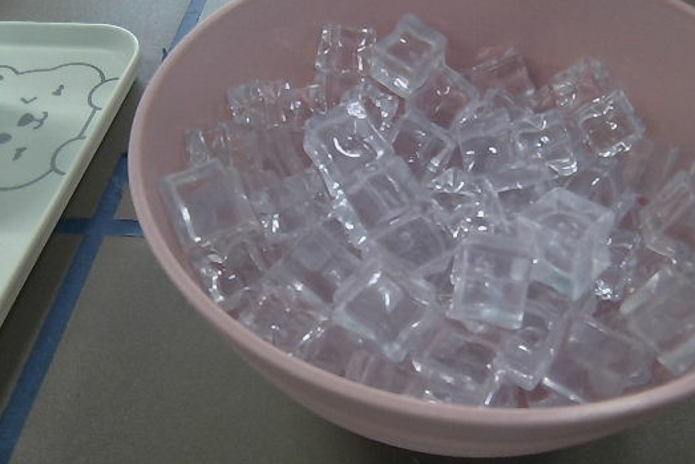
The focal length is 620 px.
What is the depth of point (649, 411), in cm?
12.6
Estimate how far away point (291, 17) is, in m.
0.24
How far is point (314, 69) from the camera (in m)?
0.26
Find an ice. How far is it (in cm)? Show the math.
Location: (412, 49)
Opposite edges: (380, 83), (431, 28)
Size in pixels = sqrt((431 - 380)**2 + (83 - 28)**2) = 75 px
True size ~ 3.2 cm
Depth = focal length * true size / size in pixels = 620 * 3.2 / 75 = 26.5 cm
